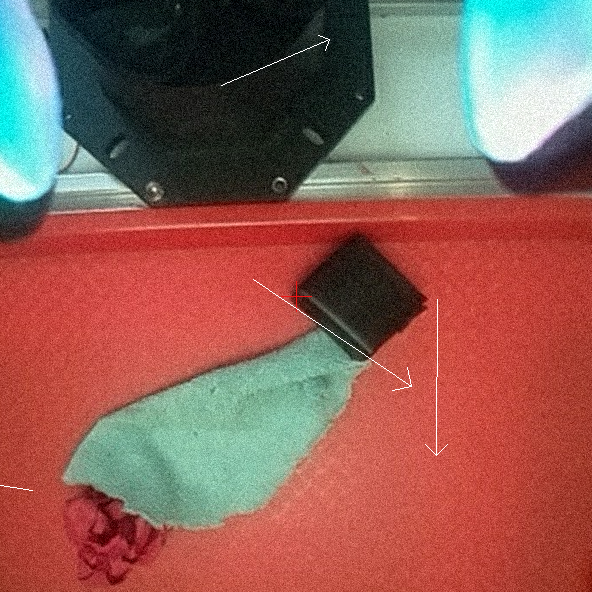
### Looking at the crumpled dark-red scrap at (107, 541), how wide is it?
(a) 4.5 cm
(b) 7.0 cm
a

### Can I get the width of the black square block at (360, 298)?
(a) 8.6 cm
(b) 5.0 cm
b

